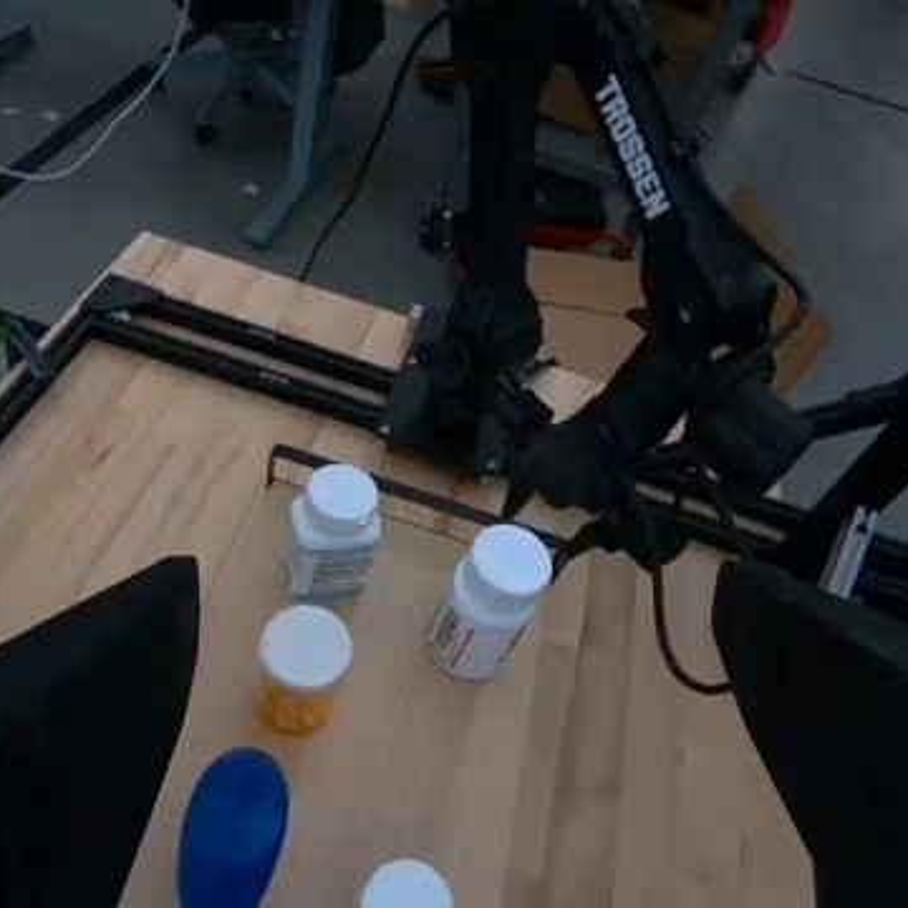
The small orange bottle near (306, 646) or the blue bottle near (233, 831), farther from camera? the small orange bottle
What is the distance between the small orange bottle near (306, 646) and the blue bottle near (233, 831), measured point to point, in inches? 4.0 inches
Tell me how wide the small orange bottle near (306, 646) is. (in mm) 40 millimetres
